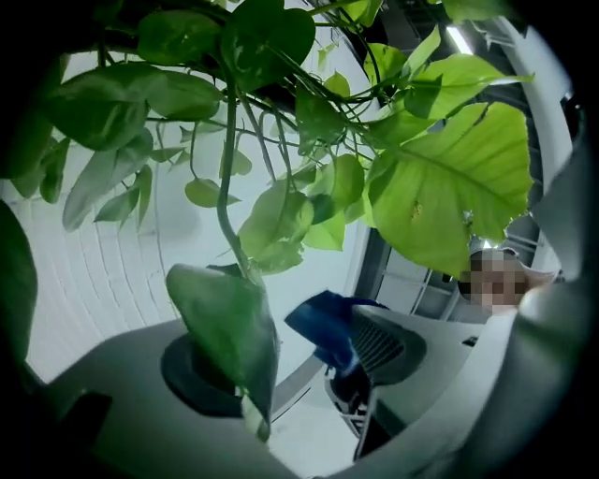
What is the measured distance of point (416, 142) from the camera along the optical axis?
113 mm

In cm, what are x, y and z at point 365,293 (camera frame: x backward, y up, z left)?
(-226.1, -99.2, -119.8)

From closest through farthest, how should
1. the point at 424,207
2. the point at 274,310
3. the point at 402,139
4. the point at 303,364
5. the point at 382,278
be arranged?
1. the point at 424,207
2. the point at 402,139
3. the point at 274,310
4. the point at 303,364
5. the point at 382,278

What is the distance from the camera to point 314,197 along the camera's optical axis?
0.27m

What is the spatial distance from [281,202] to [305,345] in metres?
1.64

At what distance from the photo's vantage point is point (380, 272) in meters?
2.09

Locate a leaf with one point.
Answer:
(229, 326)

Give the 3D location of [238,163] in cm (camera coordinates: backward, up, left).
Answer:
(-31.7, 18.6, 14.9)

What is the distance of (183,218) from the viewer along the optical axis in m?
0.37

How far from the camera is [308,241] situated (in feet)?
0.78

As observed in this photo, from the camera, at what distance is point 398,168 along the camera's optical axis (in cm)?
11.9

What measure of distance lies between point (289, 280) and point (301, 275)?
0.386 ft

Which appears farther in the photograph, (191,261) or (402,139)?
(191,261)

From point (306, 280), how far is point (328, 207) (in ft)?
2.73

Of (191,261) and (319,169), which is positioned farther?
(191,261)

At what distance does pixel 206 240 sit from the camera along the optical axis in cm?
43.5

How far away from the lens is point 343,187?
0.23 m

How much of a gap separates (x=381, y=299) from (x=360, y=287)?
1.656ft
